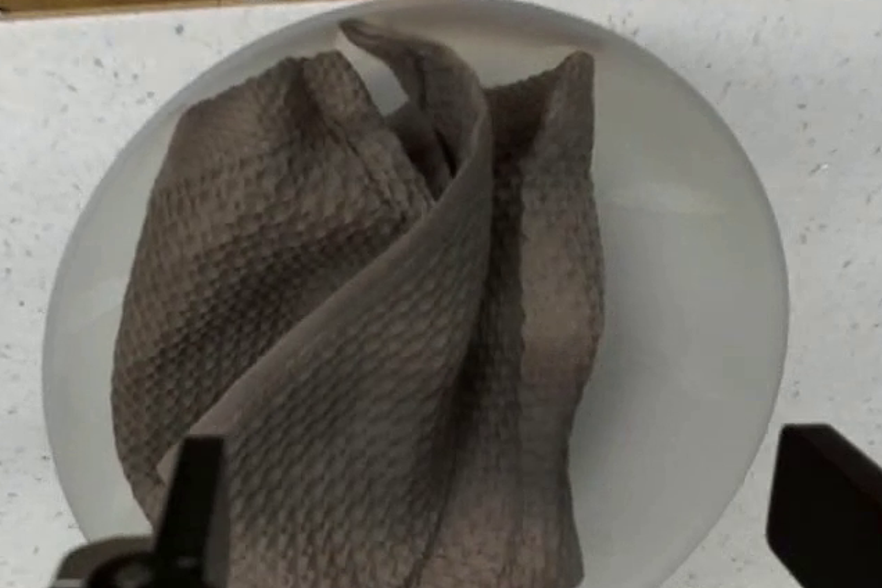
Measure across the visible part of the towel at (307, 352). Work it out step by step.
Physical size ≈ 12.0 cm
Edges: (118, 337), (586, 376)
Size in the image = sqrt((586 - 118)^2 + (376 - 337)^2) = 470 px
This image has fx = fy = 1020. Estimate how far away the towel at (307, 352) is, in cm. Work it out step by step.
Depth = focal length * physical size / size in the image = 1020 * 12.0 / 470 = 26.0 cm
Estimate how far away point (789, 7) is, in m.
0.327
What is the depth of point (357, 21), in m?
0.269
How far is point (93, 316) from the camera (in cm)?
25.0
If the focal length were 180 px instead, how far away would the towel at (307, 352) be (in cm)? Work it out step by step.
Depth = focal length * physical size / size in the image = 180 * 12.0 / 470 = 4.6 cm
